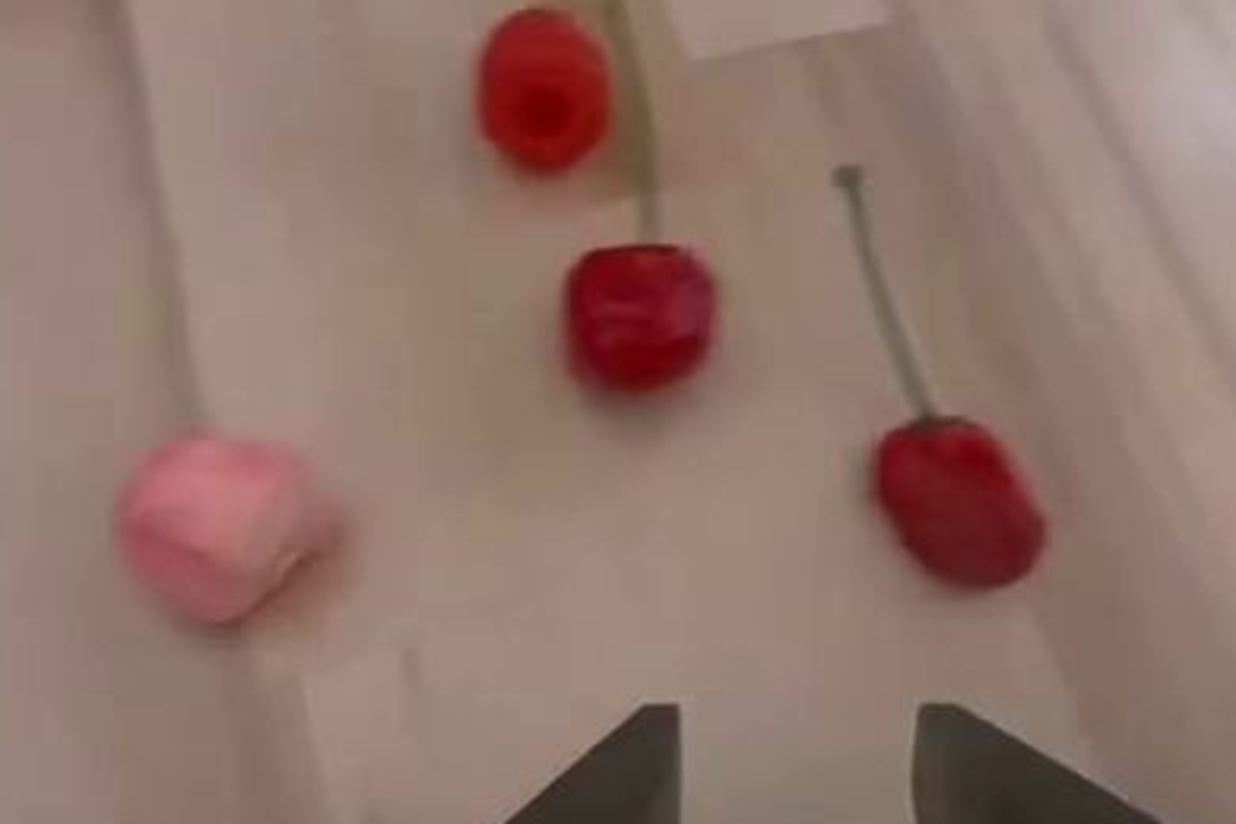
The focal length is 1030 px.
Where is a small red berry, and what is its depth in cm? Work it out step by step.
Position in the image: (543, 96)
Opposite edges: (480, 88), (610, 88)
Apparent size = 610 - 480 = 130 px
Physical size ~ 2.1 cm
Distance from the camera = focal length * physical size / apparent size = 1030 * 2.1 / 130 = 16.6 cm
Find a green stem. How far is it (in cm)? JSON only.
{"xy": [844, 172], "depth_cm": 18.1}
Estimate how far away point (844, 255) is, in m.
0.175
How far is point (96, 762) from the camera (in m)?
0.138
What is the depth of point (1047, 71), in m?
0.193
